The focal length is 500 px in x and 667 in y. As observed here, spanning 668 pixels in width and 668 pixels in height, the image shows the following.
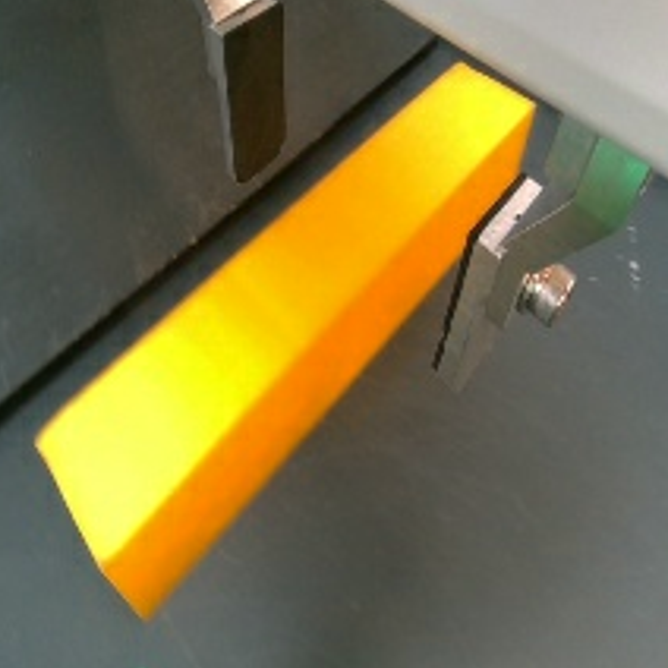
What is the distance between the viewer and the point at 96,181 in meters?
0.18

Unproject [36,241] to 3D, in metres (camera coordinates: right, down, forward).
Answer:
(-0.107, -0.025, 0.172)

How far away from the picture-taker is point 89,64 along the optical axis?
181 mm

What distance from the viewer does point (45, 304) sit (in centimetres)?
17.4

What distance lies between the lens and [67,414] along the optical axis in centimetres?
13.3

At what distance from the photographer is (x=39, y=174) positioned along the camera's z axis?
0.17 meters

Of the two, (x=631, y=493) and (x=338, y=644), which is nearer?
(x=338, y=644)

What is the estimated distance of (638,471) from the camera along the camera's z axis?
0.552ft

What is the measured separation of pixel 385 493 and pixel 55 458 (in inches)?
3.90

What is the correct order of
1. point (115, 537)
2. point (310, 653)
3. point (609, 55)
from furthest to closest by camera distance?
point (310, 653)
point (115, 537)
point (609, 55)

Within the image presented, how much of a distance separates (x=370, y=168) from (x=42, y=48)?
0.401ft

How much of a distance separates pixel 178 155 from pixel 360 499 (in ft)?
0.41

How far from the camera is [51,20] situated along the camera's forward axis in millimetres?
174

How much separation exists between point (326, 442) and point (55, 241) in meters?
0.11

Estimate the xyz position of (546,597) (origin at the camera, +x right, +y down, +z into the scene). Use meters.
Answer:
(0.064, 0.059, 0.148)

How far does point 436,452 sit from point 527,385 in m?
0.04

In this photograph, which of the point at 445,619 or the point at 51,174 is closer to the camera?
the point at 445,619

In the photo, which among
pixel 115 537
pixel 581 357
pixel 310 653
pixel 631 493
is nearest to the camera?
pixel 115 537

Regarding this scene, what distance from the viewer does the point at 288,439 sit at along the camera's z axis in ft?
0.54

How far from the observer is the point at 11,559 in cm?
15.0

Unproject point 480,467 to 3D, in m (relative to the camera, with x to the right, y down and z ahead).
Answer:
(0.049, 0.034, 0.168)

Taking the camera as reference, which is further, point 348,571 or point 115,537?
point 348,571
